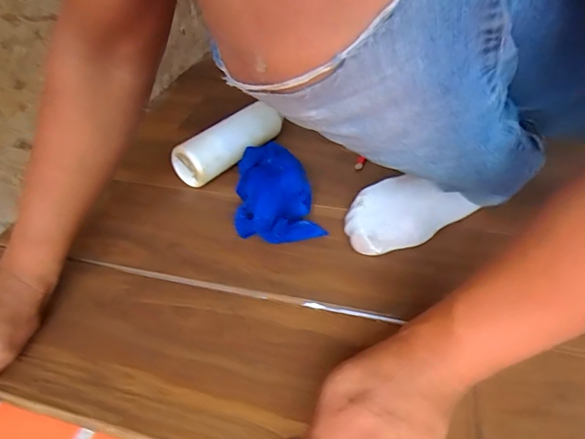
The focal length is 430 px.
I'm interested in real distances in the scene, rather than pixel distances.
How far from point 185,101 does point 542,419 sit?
2.305ft

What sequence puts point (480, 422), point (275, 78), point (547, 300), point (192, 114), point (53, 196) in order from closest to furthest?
1. point (275, 78)
2. point (547, 300)
3. point (480, 422)
4. point (53, 196)
5. point (192, 114)

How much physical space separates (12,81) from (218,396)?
0.450 meters

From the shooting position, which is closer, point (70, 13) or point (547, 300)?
point (547, 300)

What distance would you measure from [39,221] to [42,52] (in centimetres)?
28.1

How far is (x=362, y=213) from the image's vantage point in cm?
50.5

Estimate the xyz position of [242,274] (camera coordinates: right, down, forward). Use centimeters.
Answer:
(-5.6, 5.9, 47.1)

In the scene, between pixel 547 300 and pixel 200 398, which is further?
pixel 200 398

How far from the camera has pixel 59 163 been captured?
37.6 cm

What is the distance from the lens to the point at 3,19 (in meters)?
0.484

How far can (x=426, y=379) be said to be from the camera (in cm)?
31.6

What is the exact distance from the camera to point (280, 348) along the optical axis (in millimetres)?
399

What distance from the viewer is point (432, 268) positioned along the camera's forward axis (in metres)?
0.467

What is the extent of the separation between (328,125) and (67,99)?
0.237 m

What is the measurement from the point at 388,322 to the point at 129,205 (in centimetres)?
34.4

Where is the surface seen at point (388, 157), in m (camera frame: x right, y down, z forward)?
(0.075, -0.049, 0.341)

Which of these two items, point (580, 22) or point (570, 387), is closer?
point (580, 22)

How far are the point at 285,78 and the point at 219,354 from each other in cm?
26.8

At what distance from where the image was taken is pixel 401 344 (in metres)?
0.336

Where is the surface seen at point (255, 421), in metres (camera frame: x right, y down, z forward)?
(-0.030, 0.159, 0.346)

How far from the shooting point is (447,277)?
0.451m

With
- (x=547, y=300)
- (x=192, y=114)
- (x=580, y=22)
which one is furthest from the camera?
(x=192, y=114)

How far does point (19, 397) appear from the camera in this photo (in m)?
0.360
